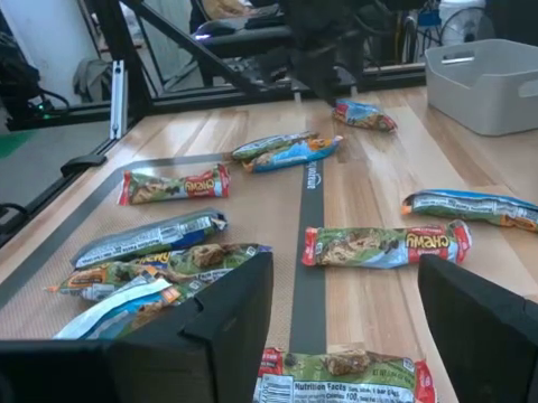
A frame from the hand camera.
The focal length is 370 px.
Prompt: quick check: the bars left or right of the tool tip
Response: Should be right.

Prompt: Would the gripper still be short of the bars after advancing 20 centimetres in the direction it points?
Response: no

